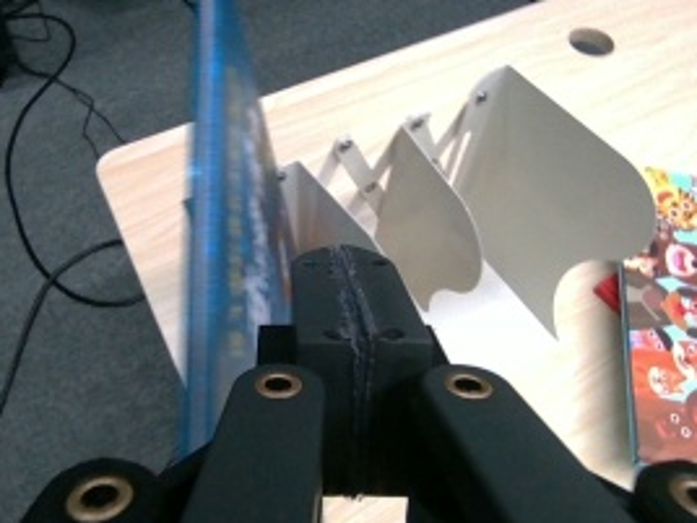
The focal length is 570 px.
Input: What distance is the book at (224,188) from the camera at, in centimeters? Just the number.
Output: 15.4
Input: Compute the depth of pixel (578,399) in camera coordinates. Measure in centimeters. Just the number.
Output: 43.4
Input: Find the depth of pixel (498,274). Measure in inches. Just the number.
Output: 19.0
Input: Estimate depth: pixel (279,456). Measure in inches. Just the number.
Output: 2.3
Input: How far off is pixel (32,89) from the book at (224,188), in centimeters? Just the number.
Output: 157.2
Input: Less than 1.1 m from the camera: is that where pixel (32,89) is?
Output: No
